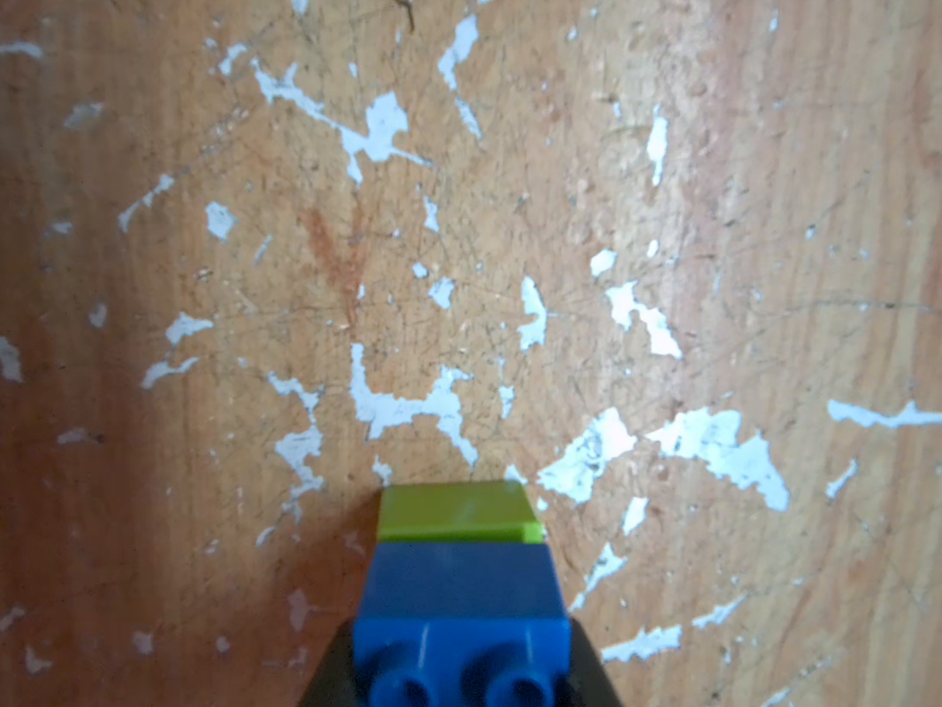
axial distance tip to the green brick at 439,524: 0.011 m.
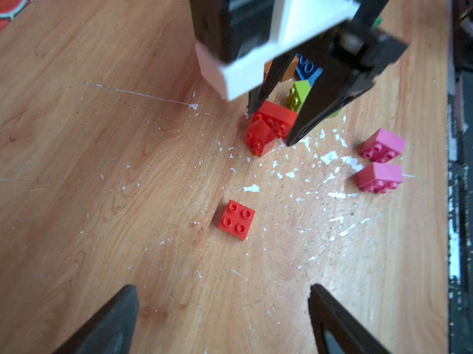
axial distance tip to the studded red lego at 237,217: 0.121 m.
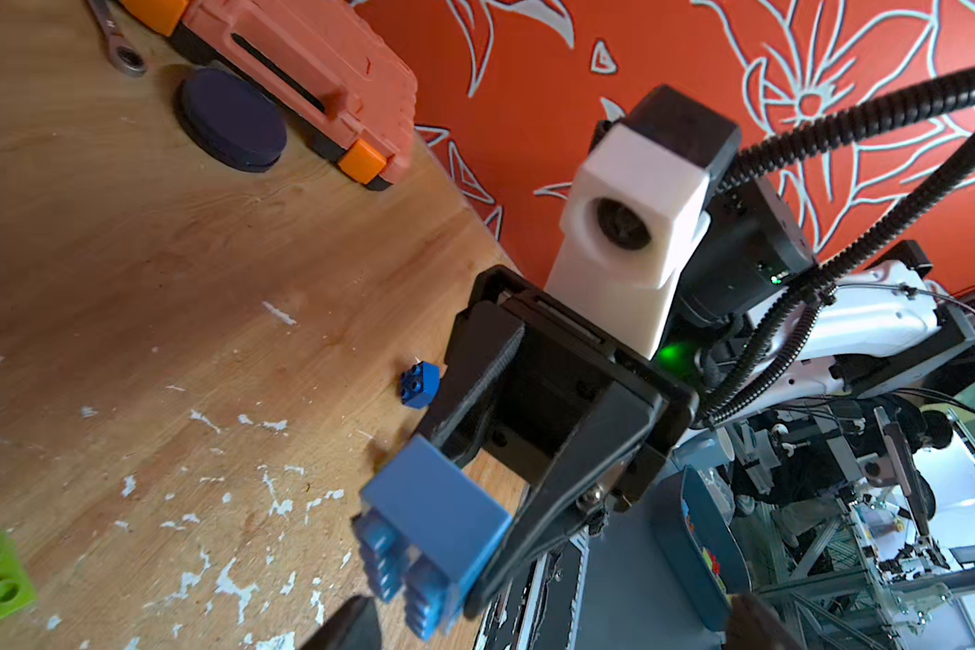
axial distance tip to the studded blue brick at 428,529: 0.029 m.
